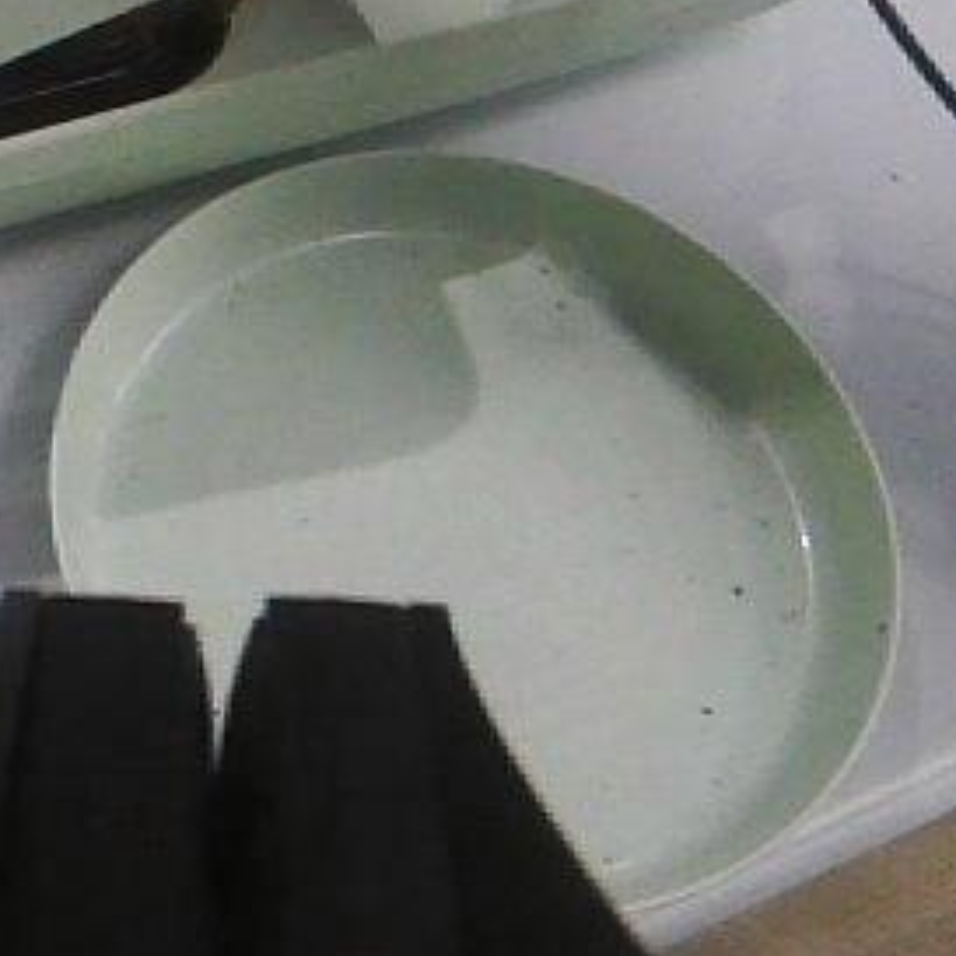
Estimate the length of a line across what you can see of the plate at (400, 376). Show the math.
Physical size: about 18.7 cm
Edges: (125, 275), (882, 700)
Size in pixels = sqrt((882 - 125)^2 + (700 - 275)^2) = 868 px
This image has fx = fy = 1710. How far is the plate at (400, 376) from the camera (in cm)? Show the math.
Depth = focal length * physical size / size in pixels = 1710 * 18.7 / 868 = 36.8 cm
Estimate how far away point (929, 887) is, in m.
1.145
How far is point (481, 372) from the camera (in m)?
0.409
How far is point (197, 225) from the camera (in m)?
0.402
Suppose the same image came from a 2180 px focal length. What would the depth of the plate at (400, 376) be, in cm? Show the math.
Depth = focal length * physical size / size in pixels = 2180 * 18.7 / 868 = 47.0 cm
